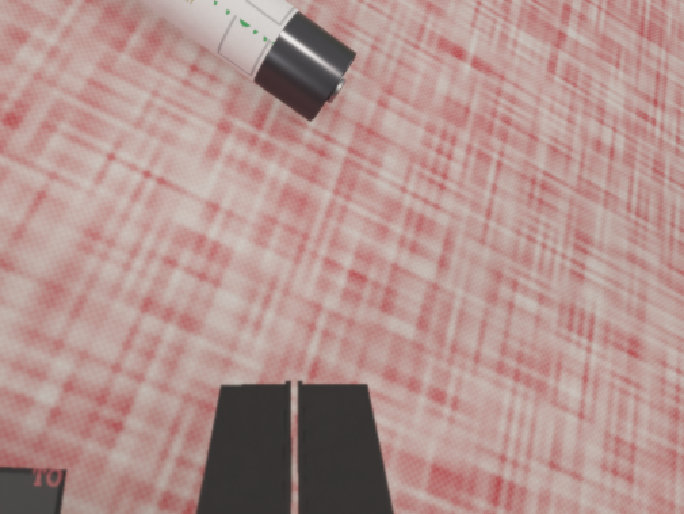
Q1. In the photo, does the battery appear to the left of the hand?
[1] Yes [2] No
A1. [1]

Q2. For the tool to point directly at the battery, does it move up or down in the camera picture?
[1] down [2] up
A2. [2]

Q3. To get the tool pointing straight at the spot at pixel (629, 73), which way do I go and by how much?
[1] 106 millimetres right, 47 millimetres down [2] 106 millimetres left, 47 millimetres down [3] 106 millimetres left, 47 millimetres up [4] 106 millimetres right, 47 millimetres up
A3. [4]

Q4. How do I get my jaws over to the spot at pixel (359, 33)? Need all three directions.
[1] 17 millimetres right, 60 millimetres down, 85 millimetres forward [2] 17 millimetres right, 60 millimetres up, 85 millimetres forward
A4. [2]

